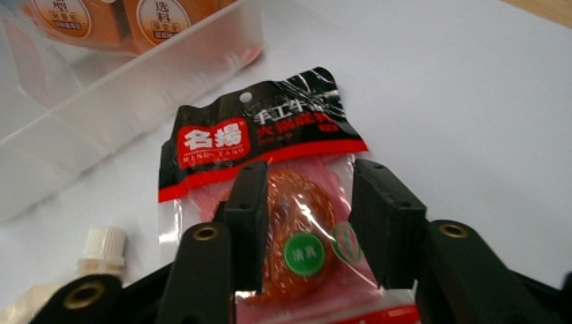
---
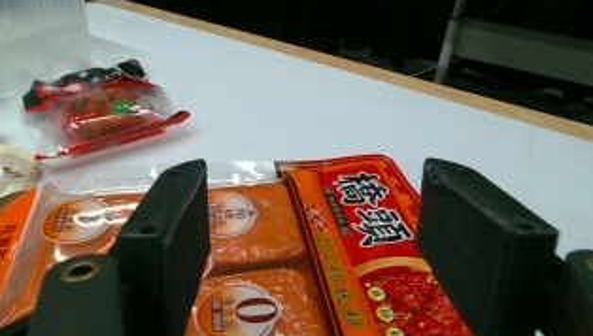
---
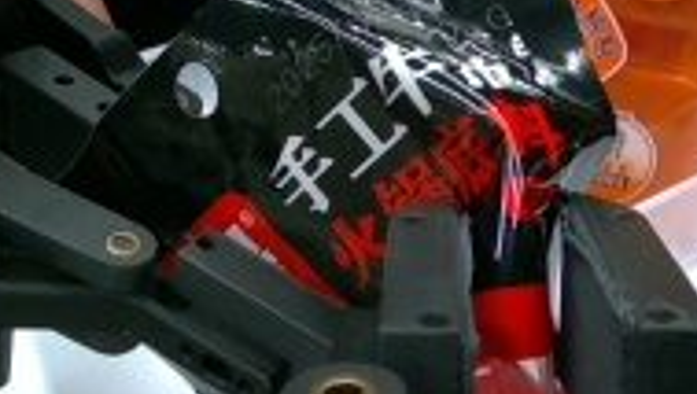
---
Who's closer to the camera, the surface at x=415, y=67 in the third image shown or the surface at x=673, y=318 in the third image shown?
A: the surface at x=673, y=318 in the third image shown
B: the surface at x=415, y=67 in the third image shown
A: the surface at x=673, y=318 in the third image shown
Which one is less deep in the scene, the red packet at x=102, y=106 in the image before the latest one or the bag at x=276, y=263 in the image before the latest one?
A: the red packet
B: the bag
B: the bag
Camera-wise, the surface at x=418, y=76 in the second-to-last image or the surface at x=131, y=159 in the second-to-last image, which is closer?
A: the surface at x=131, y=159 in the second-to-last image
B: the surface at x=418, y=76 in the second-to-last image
A: the surface at x=131, y=159 in the second-to-last image
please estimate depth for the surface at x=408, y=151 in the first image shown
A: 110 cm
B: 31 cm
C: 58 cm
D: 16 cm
D: 16 cm
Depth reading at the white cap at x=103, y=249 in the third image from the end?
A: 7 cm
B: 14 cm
B: 14 cm
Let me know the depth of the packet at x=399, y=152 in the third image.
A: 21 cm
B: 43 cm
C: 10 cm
C: 10 cm
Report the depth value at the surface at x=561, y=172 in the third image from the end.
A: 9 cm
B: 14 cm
B: 14 cm
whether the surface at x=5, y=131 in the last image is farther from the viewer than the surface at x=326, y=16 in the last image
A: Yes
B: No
A: Yes
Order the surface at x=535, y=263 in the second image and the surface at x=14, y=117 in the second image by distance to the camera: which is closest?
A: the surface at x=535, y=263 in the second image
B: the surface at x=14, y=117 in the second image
A: the surface at x=535, y=263 in the second image
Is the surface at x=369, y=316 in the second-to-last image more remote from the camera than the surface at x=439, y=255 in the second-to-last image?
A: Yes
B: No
A: Yes
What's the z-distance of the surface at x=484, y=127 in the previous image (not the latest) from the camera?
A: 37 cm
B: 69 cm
A: 37 cm
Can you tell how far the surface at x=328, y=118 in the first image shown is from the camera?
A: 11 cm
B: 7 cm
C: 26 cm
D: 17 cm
D: 17 cm
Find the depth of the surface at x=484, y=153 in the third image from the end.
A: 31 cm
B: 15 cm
B: 15 cm
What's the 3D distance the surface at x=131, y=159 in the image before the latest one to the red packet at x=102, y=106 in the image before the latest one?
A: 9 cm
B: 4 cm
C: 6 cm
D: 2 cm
C: 6 cm
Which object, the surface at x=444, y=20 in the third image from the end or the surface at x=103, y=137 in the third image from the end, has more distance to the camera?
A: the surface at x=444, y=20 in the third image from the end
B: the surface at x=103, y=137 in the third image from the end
A: the surface at x=444, y=20 in the third image from the end
